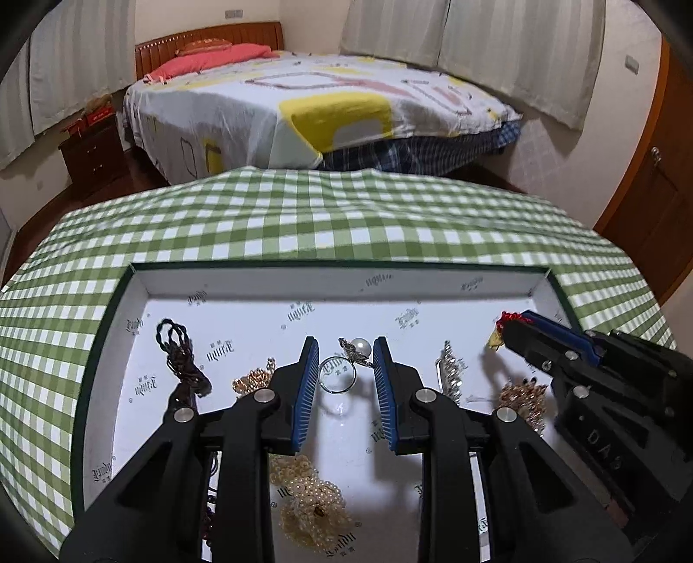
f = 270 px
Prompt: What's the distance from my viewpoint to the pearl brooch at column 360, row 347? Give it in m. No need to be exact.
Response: 0.14

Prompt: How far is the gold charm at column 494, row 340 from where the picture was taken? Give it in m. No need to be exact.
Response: 0.16

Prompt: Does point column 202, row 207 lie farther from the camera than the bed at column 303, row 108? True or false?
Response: False.

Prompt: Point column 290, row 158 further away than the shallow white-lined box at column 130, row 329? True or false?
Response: True.

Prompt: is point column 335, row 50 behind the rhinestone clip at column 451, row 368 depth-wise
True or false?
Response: True.

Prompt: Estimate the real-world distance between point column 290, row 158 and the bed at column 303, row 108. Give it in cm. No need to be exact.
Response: 7

